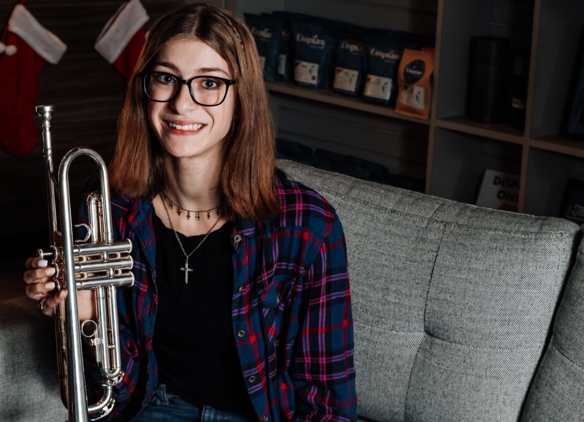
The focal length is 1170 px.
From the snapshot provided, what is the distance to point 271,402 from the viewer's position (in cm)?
196

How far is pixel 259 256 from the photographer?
77.4 inches

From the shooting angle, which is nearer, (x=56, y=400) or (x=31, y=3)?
(x=56, y=400)

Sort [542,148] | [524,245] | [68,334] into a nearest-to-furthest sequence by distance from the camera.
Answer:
[68,334], [524,245], [542,148]

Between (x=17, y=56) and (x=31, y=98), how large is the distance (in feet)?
0.57

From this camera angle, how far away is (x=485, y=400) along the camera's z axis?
2125mm

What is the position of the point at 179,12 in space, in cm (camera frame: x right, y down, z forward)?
(-19, -33, 195)

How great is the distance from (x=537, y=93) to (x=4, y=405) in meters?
2.25

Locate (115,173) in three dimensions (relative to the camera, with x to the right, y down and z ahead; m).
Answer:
(-0.31, -0.07, 2.05)

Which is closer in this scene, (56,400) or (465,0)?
(56,400)

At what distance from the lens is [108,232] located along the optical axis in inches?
71.7

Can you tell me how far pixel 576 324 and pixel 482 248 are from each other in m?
0.22

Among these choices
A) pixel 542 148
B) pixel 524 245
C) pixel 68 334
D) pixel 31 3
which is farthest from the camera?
pixel 31 3

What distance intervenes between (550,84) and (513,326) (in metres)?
1.88

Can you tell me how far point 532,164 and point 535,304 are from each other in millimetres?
1817

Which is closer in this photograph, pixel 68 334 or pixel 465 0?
pixel 68 334

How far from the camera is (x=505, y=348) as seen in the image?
2116mm

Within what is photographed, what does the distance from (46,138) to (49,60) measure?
295 centimetres

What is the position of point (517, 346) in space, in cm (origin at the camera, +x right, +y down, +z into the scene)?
(40, 24, 211)

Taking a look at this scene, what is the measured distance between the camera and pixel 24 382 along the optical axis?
215 centimetres

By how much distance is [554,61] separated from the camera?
12.6 feet

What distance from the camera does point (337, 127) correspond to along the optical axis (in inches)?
188

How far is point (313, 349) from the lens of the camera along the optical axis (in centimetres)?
196
